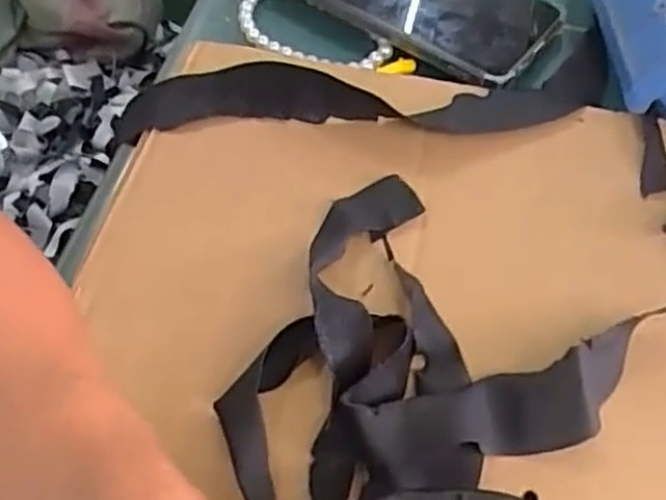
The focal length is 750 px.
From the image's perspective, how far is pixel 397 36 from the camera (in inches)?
14.56

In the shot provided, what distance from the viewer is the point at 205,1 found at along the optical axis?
400 mm

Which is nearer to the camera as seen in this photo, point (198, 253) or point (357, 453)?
point (357, 453)

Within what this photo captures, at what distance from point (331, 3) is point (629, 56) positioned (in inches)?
5.82

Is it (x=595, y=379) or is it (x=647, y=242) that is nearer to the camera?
(x=595, y=379)

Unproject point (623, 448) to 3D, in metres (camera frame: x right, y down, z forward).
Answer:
(0.099, 0.067, 0.271)

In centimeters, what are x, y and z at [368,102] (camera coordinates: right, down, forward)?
(1.5, -6.6, 33.1)

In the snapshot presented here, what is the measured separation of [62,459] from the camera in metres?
0.175

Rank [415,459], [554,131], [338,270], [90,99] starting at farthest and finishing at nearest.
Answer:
[90,99] > [554,131] > [338,270] > [415,459]

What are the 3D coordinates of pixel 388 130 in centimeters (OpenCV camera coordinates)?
(2.5, -5.5, 34.1)

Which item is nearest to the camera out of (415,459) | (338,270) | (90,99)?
(415,459)

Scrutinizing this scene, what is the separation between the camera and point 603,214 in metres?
0.316

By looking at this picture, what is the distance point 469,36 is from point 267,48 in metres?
0.101

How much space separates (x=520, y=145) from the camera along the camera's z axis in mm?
337

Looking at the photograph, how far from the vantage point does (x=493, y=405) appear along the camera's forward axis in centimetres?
26.7

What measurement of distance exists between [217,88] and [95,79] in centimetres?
99.8

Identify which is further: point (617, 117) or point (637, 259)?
point (617, 117)

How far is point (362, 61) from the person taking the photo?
1.217 ft

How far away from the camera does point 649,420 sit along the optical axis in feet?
0.901

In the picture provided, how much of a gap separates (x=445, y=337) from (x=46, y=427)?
0.151m

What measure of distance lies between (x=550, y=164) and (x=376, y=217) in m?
0.082

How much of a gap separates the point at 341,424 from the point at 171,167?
0.142 metres

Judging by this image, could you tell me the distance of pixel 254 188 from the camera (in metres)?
0.324
